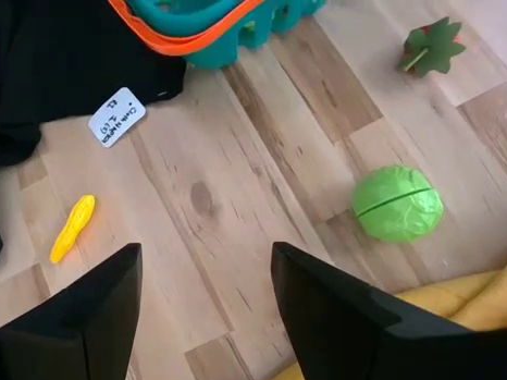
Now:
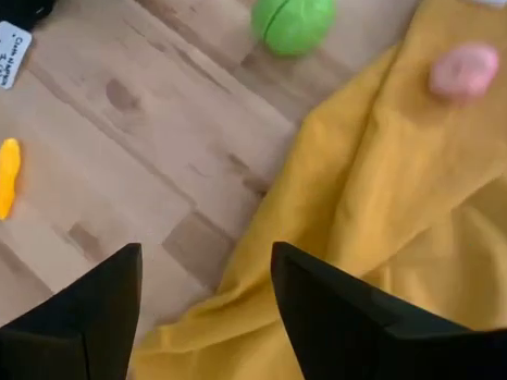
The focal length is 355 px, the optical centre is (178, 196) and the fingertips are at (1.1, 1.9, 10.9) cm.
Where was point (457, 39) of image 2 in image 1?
out of view
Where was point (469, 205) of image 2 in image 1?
out of view
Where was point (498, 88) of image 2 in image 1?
out of view
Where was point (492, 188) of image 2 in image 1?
out of view
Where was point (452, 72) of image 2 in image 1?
out of view
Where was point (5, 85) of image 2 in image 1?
[105, 143]
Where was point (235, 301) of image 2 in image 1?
out of view
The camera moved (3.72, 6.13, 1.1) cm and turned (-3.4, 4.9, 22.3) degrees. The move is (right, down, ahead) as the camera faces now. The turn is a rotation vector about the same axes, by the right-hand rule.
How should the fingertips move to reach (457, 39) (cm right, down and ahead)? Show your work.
Same point in image 1: out of view, so can't triangulate
Depth by eye ≈ 22.0 cm
Right of the camera ≈ 17.6 cm
Down from the camera ≈ -9.9 cm
Offset = (right, down, depth) − fingertips = (17.6, -9.9, 22.0) − (1.1, 1.9, 10.9) = (16.5, -11.8, 11.1) cm
Would the fingertips close on that exact spot? no
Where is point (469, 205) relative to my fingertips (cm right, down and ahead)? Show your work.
Same point in image 1: out of view, so can't triangulate
Depth by eye ≈ 22.4 cm
Right of the camera ≈ 18.6 cm
Down from the camera ≈ 0.6 cm
Offset = (right, down, depth) − fingertips = (18.6, 0.6, 22.4) − (1.1, 1.9, 10.9) = (17.5, -1.3, 11.5) cm
Would the fingertips close on that exact spot? no
